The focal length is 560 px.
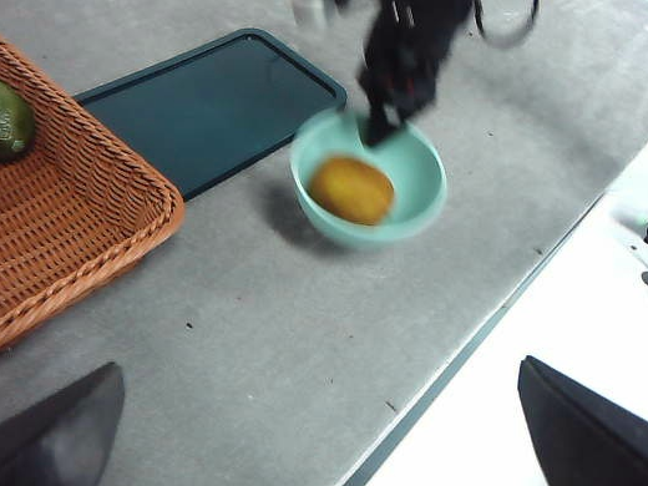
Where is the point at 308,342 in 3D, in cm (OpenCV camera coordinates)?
(-1.2, 7.5, 42.6)

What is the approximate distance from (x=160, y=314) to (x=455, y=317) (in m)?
0.232

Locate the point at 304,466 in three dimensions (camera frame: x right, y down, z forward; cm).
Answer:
(-1.3, 14.6, 37.0)

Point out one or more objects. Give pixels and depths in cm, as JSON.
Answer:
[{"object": "plate", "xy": [216, 102], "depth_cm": 57.2}, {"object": "orange-brown fruit", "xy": [352, 188], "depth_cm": 45.7}, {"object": "bowl", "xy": [426, 177], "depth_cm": 47.7}]

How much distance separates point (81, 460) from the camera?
0.105m

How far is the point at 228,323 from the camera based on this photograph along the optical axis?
0.425 meters

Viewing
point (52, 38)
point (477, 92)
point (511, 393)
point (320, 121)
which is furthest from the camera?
point (477, 92)

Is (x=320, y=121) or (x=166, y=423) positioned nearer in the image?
(x=166, y=423)

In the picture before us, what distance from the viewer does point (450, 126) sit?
2.026 feet

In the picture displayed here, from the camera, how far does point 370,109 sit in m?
0.467

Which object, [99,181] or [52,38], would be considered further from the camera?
[52,38]

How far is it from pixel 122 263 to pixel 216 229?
115mm

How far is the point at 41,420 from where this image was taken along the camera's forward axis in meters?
0.095

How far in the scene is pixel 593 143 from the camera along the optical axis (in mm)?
639

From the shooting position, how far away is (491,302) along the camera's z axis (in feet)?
1.567

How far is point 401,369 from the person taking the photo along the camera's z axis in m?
0.424

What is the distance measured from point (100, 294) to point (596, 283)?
16.47 inches

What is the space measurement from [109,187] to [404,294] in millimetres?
250
